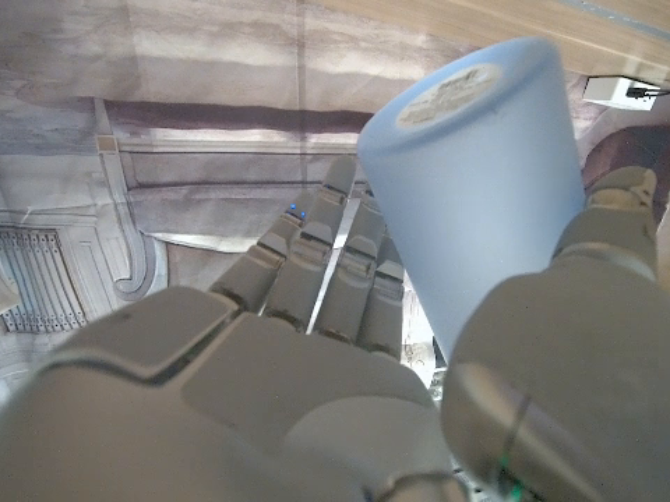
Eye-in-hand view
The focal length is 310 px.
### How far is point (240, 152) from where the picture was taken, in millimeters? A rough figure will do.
555 mm

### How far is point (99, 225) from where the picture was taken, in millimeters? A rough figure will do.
546 mm

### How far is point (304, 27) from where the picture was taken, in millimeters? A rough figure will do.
518 mm

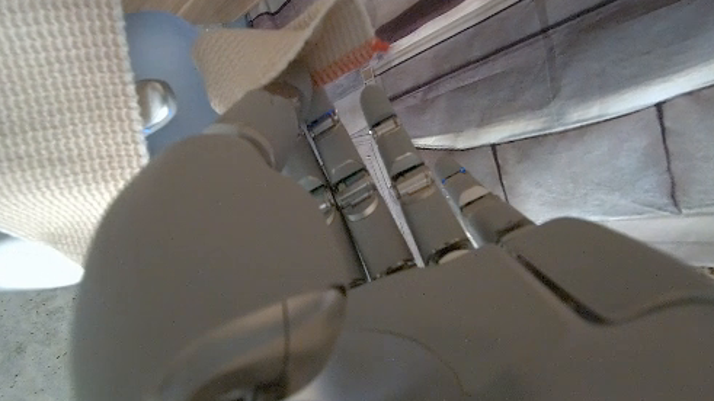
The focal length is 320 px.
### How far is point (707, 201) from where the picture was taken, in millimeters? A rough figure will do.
415 mm

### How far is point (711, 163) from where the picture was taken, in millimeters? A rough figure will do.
397 mm

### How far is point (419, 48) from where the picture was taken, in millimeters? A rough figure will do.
552 mm

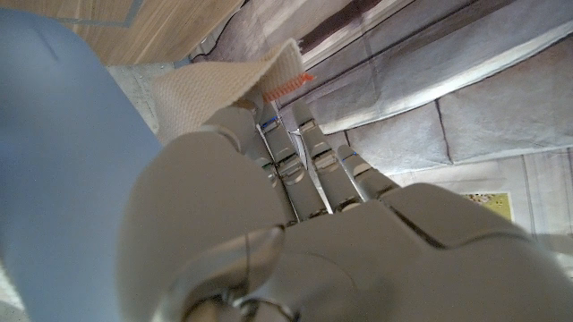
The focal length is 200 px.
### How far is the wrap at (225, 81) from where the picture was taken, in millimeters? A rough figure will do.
116 mm

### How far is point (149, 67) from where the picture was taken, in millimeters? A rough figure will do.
714 mm

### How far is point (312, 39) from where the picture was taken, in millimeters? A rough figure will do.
492 mm

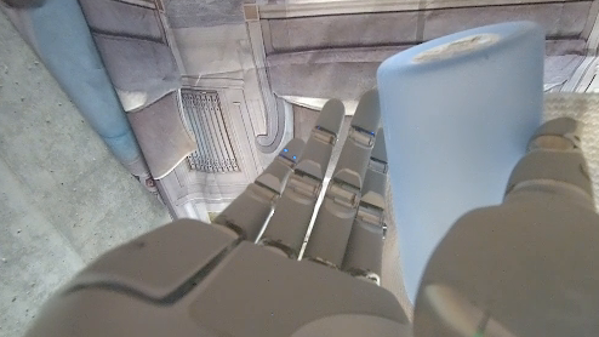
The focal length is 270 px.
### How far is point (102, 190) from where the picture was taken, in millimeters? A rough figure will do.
670 mm

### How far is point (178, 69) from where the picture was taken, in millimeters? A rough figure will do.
627 mm

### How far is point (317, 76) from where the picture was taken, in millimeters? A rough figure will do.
559 mm

